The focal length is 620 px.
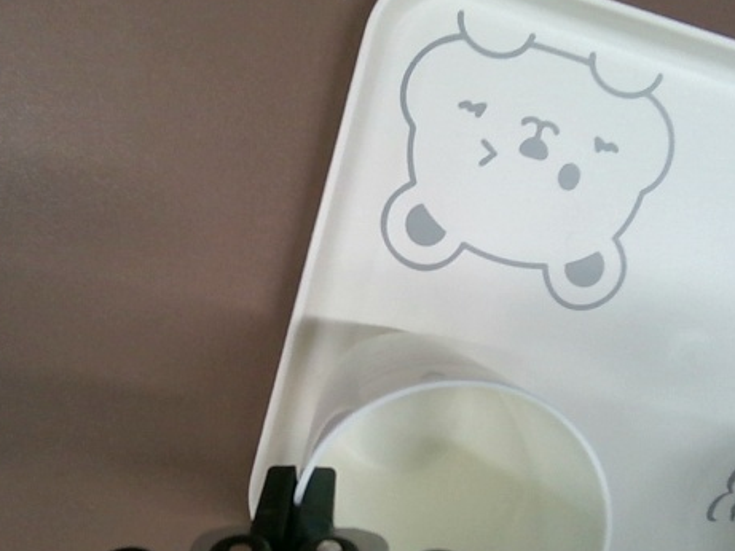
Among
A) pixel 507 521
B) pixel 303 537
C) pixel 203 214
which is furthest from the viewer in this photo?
pixel 203 214

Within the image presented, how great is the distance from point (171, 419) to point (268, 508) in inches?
3.70

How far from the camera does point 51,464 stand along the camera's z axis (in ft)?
0.700

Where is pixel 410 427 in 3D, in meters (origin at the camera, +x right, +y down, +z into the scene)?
(0.015, 0.056, 0.225)

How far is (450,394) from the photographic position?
224mm

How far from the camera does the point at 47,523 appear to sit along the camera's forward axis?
0.215 m

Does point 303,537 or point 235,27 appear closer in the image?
point 303,537

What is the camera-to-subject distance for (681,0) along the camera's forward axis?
23.1 cm

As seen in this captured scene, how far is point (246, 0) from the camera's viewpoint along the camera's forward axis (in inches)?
8.27

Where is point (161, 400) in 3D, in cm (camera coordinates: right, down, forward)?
(-7.4, 4.5, 21.7)

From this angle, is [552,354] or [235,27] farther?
[552,354]

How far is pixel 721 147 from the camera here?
235 mm

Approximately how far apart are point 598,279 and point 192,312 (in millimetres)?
149

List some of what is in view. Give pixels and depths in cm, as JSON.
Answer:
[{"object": "cup", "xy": [479, 476], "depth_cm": 21.2}]

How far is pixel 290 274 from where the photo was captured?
22.0cm

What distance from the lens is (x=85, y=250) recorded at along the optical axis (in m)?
0.209

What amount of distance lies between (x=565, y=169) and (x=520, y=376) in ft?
0.254

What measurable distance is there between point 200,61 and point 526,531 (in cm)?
18.5
